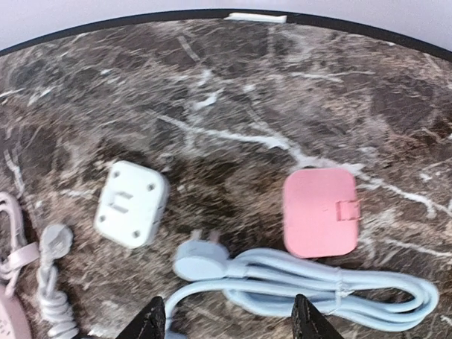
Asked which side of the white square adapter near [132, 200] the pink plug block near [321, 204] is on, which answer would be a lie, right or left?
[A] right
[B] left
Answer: [B]
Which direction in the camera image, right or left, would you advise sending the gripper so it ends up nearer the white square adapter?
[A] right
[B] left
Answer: [B]
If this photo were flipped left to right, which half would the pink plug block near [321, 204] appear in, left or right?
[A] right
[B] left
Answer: [B]
